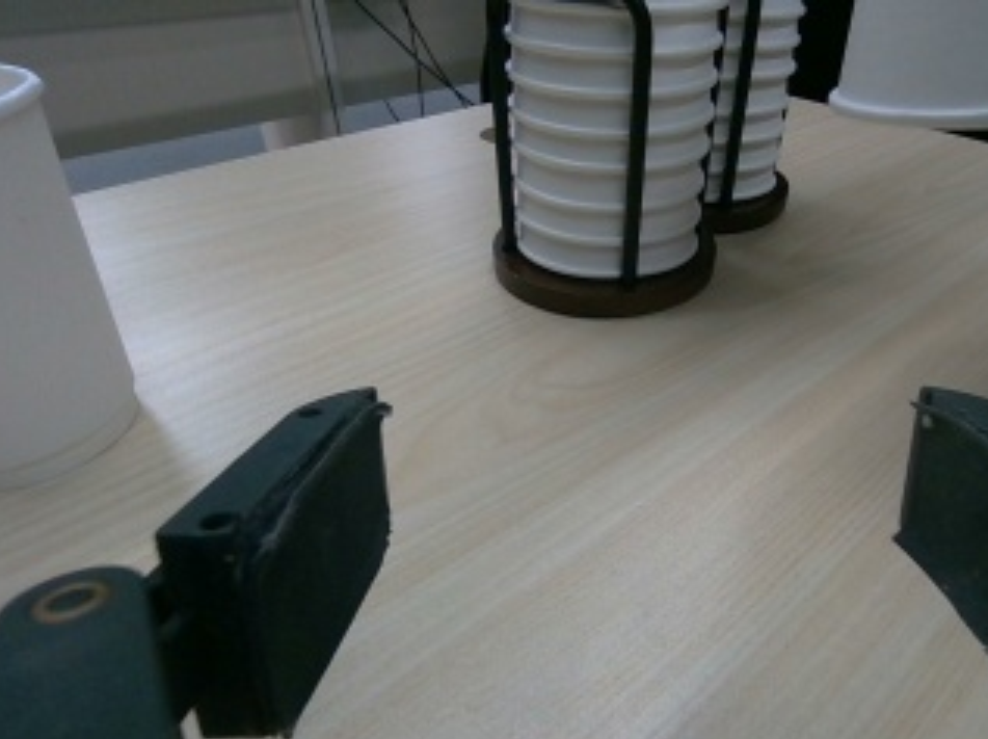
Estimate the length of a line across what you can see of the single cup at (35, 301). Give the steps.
Actual size ≈ 12.1 cm
Opposite edges: (35, 76), (35, 484)
Size in pixels = 484 − 76 = 408 px
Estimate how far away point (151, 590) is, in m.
0.064
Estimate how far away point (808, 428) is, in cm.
23.6
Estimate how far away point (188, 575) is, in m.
0.063
